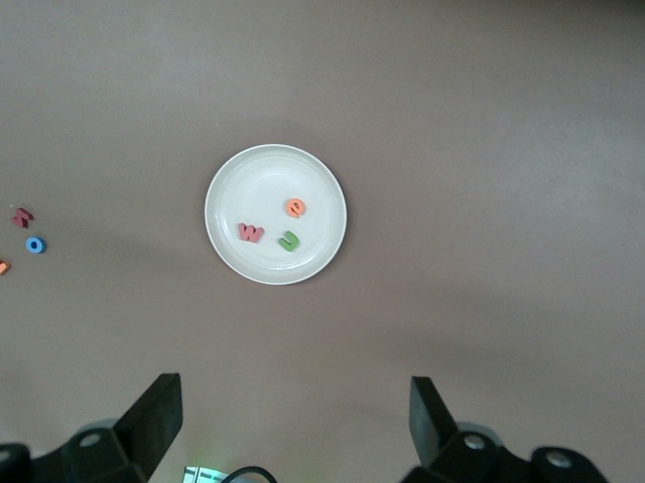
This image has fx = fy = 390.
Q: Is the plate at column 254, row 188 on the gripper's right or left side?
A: Easy: left.
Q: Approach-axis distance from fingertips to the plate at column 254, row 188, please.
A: Roughly 16.1 in.
